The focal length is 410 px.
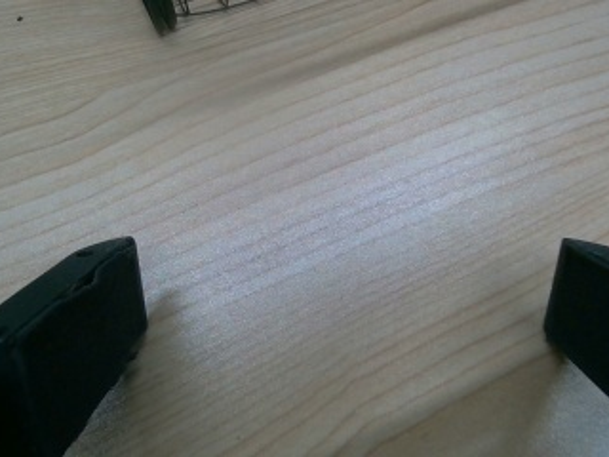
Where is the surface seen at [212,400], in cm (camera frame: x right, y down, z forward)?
(-2.0, 3.8, 9.0)

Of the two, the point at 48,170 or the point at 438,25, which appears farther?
the point at 438,25

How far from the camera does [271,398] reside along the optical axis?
0.295 feet

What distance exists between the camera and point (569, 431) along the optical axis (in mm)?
88

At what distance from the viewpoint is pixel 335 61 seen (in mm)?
135

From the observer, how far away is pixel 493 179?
0.115m

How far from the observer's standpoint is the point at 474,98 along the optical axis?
12.8cm

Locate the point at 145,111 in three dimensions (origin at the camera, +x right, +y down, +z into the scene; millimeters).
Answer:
(-48, -36, 125)

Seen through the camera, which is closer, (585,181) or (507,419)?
(507,419)

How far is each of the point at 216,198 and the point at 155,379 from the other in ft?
0.155

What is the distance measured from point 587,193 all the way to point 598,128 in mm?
25

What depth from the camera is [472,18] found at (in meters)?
0.145

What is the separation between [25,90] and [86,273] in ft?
0.309

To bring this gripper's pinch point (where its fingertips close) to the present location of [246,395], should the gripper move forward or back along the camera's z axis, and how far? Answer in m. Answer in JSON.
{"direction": "back", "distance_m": 0.023}

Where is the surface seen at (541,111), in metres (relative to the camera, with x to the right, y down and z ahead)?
(0.072, -0.036, 0.126)

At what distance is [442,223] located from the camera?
10.9 cm

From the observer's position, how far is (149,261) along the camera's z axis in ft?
0.341

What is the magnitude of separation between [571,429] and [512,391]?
0.013m

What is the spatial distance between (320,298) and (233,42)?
0.092 metres

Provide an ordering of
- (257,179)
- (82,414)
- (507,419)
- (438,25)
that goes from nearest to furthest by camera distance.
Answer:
(82,414) → (507,419) → (257,179) → (438,25)

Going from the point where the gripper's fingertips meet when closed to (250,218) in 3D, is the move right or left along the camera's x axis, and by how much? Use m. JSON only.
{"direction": "left", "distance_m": 0.023}

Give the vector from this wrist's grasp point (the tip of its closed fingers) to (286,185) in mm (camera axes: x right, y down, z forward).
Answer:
(-14, -19, 0)

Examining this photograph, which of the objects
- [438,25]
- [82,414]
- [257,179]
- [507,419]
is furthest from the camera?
[438,25]

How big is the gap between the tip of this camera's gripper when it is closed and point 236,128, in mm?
48

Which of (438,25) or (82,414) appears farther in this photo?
(438,25)

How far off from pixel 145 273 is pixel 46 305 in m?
0.043

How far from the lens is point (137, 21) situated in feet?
0.469
